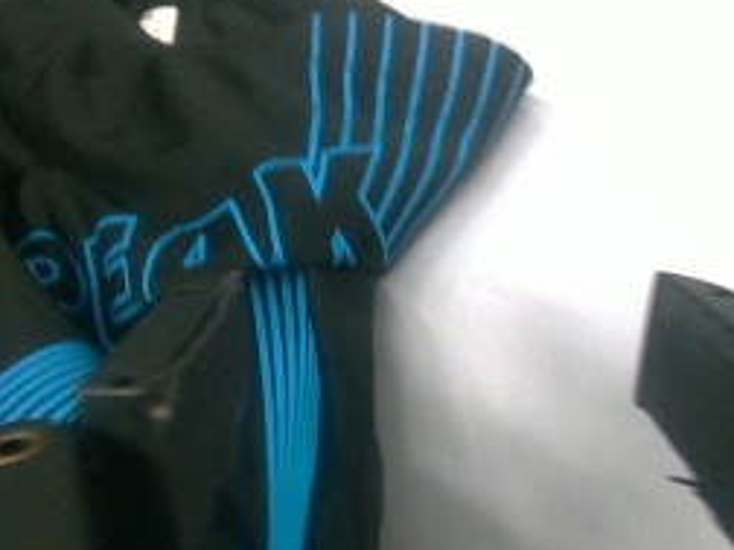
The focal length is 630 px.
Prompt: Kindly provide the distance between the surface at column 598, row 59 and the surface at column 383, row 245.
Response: 0.112 m

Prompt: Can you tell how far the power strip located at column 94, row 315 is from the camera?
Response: No power strip in view, so I can't say.

